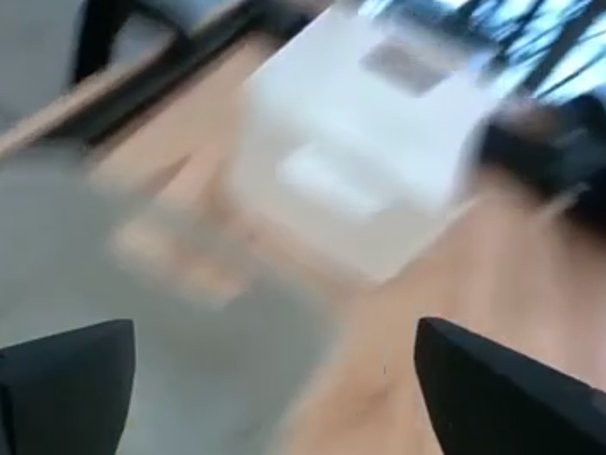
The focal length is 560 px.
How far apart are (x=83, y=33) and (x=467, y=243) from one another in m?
0.335

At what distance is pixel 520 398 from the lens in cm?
7.8

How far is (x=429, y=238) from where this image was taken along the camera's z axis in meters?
0.328

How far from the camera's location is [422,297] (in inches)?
15.06

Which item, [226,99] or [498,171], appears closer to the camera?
[226,99]

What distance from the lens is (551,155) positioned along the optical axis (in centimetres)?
55.4

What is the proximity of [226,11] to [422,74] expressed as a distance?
19.5 centimetres

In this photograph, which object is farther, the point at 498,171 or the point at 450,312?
the point at 498,171

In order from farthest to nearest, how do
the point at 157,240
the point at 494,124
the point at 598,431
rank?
the point at 494,124 > the point at 157,240 > the point at 598,431

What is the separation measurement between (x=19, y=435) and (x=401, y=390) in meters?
0.284

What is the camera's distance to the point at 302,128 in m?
0.362

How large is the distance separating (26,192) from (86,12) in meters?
0.253

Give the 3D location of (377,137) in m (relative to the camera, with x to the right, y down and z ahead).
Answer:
(0.057, -0.071, 0.457)

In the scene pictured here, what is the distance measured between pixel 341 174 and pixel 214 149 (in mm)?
135

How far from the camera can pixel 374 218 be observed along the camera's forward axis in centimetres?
31.2

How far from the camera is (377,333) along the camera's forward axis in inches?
13.49

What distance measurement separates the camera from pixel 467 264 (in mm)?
427

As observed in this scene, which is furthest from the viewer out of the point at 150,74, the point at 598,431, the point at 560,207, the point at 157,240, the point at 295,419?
the point at 560,207

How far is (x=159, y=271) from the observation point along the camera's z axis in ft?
1.006

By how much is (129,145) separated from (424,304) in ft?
0.733

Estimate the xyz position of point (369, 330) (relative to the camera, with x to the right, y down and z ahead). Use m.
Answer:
(0.038, 0.062, 0.342)

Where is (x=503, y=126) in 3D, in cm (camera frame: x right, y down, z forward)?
(19.4, -9.9, 58.3)

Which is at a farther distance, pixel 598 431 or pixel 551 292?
pixel 551 292
